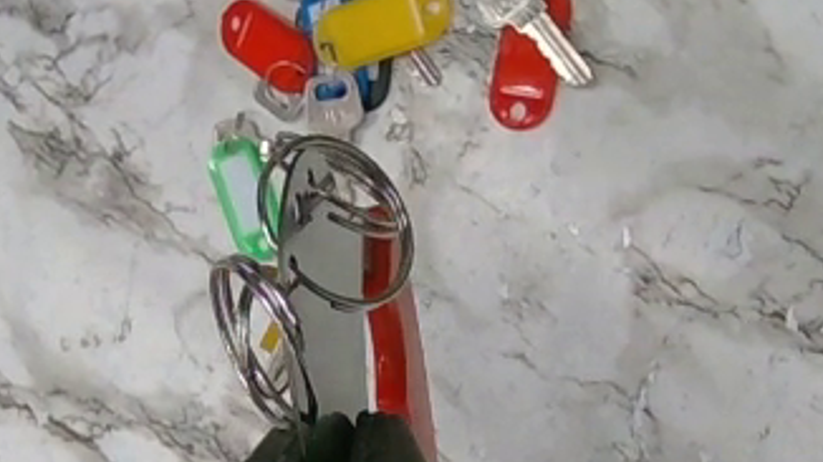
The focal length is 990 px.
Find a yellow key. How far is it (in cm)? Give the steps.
Location: (392, 23)
Edge pixels: (319, 47), (450, 2)
Apparent size = √((450 − 319)² + (47 − 2)²) = 139 px
Physical size ≈ 4.7 cm
Distance = focal length × physical size ÷ apparent size = 990 × 4.7 ÷ 139 = 33.5 cm
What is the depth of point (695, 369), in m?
0.304
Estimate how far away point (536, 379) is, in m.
0.329
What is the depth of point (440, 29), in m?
0.332
